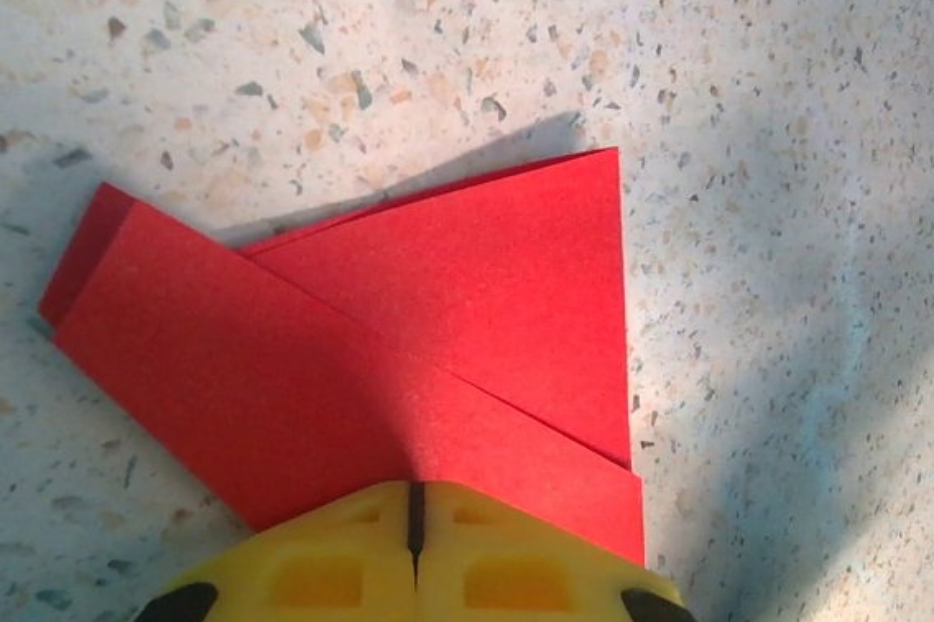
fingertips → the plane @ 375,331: 2.9 cm
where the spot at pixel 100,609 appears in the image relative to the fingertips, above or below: below
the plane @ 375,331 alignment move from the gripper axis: 0.6 cm to the left, then 2.8 cm up
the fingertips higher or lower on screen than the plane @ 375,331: lower
